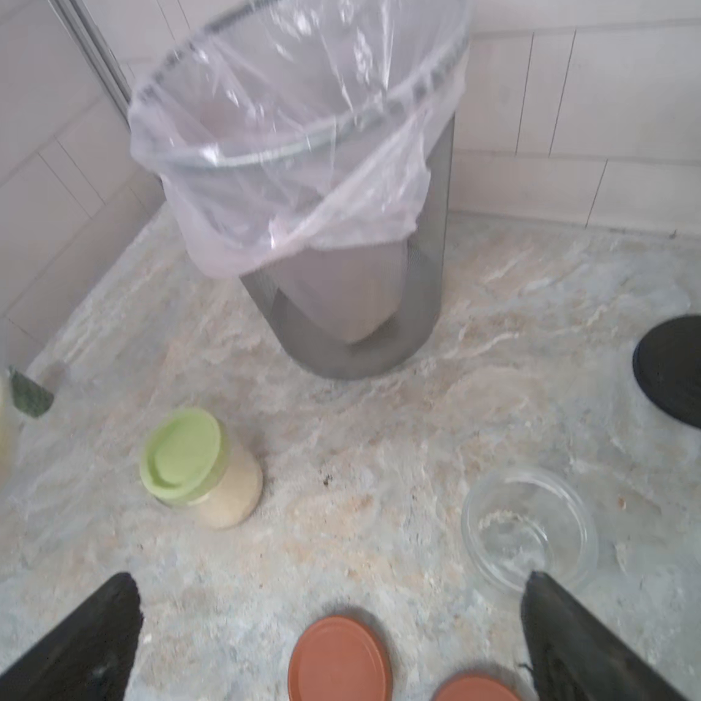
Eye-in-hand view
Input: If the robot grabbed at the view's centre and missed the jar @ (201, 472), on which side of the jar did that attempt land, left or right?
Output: right
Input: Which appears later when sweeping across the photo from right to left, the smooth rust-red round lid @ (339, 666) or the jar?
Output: the jar
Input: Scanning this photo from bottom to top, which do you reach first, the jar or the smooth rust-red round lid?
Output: the smooth rust-red round lid
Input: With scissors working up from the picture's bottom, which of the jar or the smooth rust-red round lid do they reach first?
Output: the smooth rust-red round lid
